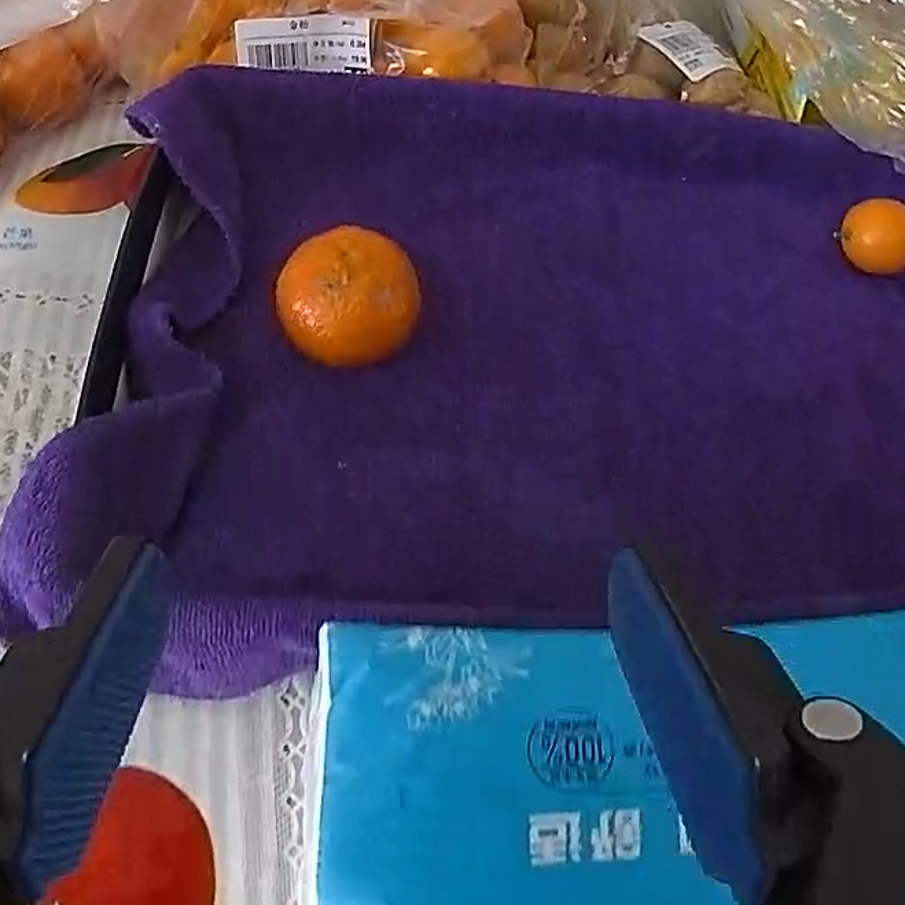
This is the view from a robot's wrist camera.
Prompt: Edge to edge, how wide is the large orange at (346, 294) (cm)? Leave out the unit.
Response: 4.4

Prompt: How far off is the small orange at (882, 236) from whoever took this picture (cm)? Leave out the unit.
Response: 29.4

Prompt: Find the distance between the large orange at (346, 294) and the camera. Report lengths in cm. Leave out the unit.
Response: 24.2

Prompt: Of the blue tissue pack at (625, 841) and the purple towel at (611, 374), which is a longer way from the camera?
Response: purple towel

